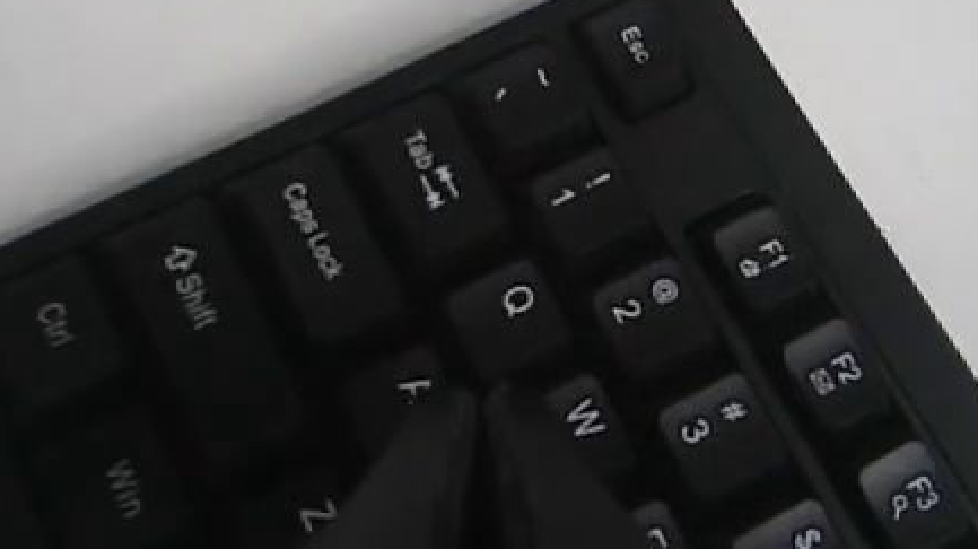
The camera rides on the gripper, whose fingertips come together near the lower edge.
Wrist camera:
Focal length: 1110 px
the keyboard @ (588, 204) from fingertips, gripper axes: 1.7 cm to the right / 1.8 cm up / 5.3 cm forward
